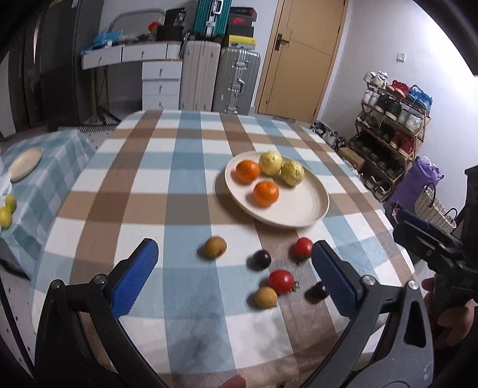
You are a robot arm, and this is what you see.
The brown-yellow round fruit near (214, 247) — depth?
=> Approx. 8.1 inches
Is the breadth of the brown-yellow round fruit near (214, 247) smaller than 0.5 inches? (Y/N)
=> N
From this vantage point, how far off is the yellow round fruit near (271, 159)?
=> Approx. 13.2 inches
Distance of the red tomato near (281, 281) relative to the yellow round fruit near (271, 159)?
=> Approx. 8.7 inches
